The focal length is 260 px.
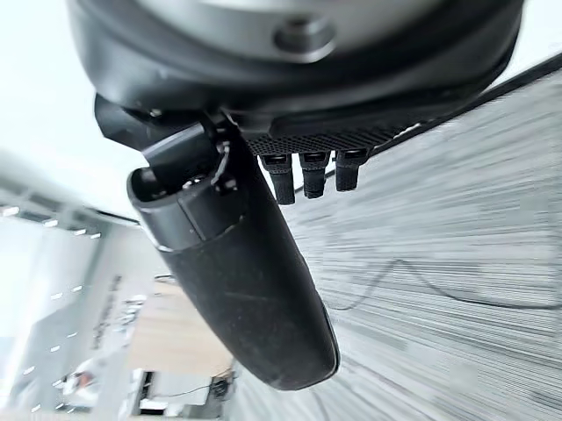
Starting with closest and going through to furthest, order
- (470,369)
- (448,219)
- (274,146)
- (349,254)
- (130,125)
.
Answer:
(130,125)
(274,146)
(470,369)
(448,219)
(349,254)

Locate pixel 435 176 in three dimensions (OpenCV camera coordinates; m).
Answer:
(0.536, -0.147, 0.916)

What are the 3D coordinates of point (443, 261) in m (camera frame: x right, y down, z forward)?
(0.498, 0.129, 0.814)

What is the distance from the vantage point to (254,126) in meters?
0.067

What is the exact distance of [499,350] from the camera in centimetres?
62.4

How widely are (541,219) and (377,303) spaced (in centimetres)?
56.7

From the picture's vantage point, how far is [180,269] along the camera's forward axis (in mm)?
72

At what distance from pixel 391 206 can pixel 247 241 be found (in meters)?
1.124

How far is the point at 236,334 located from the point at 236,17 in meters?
0.079

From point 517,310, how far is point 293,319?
777 millimetres

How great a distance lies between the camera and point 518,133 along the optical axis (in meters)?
0.694

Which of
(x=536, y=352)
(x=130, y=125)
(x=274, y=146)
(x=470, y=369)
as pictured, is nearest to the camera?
(x=130, y=125)

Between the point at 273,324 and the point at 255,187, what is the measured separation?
0.142 ft

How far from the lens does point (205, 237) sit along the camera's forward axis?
0.067m

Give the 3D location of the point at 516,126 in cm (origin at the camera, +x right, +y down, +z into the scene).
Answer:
(62.8, -24.7, 70.3)

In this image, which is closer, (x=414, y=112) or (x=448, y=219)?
(x=414, y=112)

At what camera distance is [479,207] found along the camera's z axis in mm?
748

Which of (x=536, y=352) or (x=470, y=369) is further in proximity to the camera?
(x=470, y=369)

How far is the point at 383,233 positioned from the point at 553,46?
0.705 meters

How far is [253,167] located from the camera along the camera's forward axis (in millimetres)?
71

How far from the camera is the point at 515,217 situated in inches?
25.89

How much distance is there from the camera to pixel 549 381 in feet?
1.717
